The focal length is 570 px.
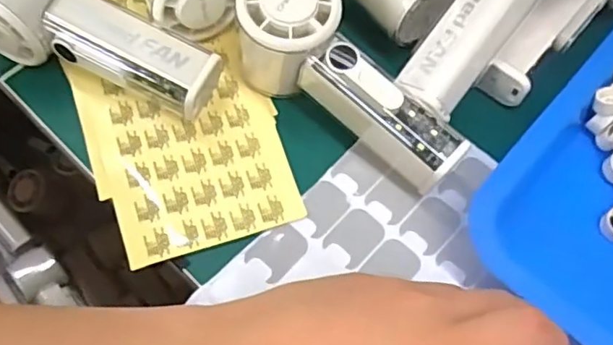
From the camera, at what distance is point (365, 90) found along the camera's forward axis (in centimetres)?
32.0

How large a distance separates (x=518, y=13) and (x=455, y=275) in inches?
5.92

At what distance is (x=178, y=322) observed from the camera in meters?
0.206

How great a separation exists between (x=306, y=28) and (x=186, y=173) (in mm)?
106

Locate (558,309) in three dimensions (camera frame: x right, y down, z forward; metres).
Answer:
(0.125, 0.070, 0.292)

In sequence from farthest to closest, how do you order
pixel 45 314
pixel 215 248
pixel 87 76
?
1. pixel 87 76
2. pixel 215 248
3. pixel 45 314

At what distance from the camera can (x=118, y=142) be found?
338mm

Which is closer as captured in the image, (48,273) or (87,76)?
(87,76)

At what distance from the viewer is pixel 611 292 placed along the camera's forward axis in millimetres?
313

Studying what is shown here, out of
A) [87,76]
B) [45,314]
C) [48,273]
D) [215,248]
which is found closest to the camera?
[45,314]

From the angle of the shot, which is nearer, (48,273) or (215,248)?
(215,248)

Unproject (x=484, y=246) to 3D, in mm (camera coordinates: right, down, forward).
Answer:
(90, 39, 297)

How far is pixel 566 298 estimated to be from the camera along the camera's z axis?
299 mm

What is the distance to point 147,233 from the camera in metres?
0.316

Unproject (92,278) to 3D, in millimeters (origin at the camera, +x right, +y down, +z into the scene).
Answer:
(-280, 138, 717)

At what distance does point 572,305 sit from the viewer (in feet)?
0.974

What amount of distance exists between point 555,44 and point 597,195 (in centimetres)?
9.5

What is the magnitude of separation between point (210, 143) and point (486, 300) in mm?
192

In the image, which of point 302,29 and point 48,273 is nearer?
point 302,29

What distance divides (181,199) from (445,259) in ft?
0.508

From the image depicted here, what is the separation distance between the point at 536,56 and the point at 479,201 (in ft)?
0.356

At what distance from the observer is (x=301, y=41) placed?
0.325 meters

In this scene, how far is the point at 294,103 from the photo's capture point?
0.369 m
